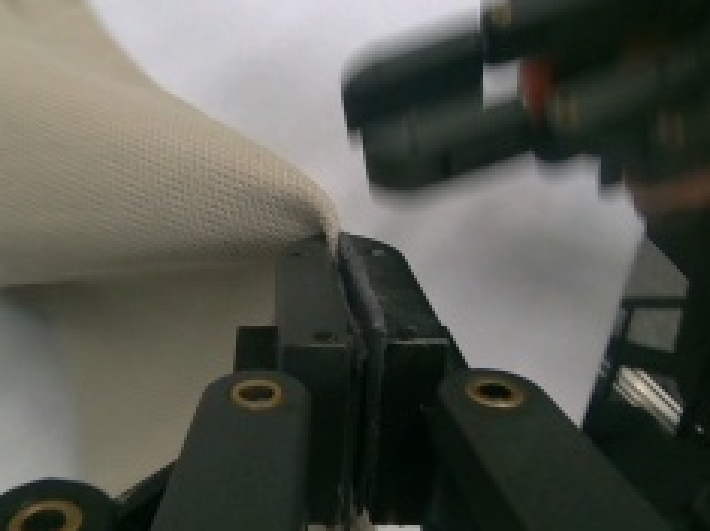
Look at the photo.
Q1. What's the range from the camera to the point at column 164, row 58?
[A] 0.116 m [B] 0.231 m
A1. B

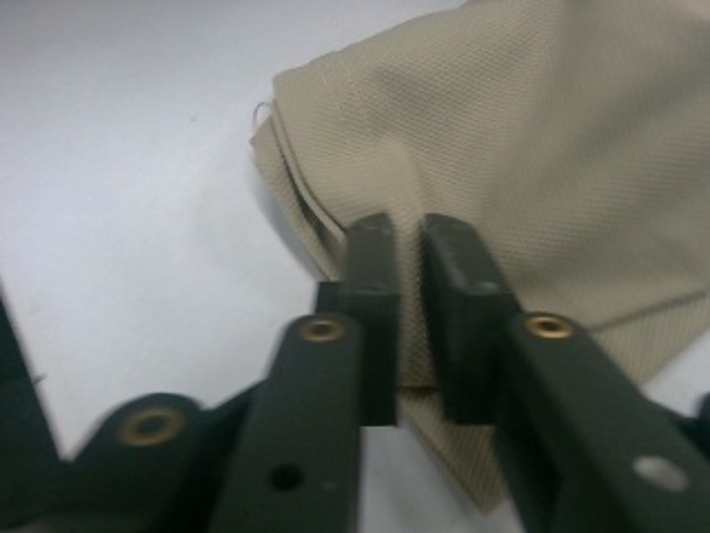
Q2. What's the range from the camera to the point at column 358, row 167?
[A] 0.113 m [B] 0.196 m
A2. A

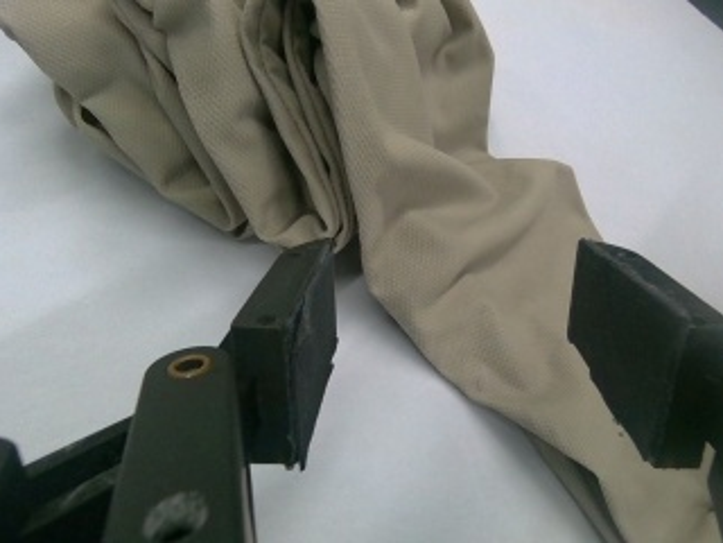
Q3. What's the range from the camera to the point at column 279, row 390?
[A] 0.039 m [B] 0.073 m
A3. B

